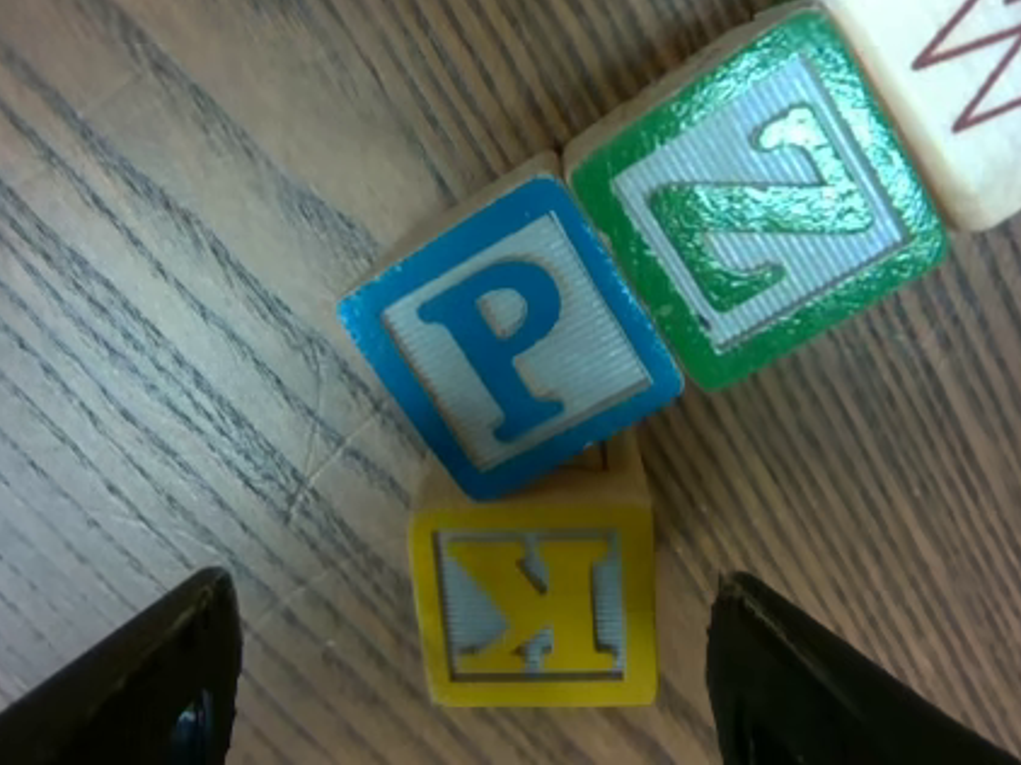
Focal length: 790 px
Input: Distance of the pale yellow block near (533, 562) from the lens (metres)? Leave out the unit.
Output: 0.095
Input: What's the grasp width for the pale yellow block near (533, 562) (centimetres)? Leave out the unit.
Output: 2.9
